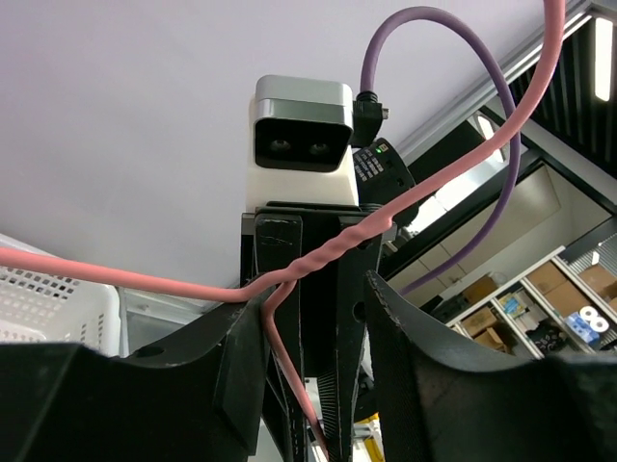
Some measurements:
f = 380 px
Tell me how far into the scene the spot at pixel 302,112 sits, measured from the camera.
15.7 cm
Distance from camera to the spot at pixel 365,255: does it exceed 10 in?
nope
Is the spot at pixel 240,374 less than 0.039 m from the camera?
nope
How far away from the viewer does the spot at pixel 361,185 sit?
25.9 cm
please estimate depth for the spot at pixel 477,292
396.7 cm
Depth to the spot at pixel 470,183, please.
399.8 cm
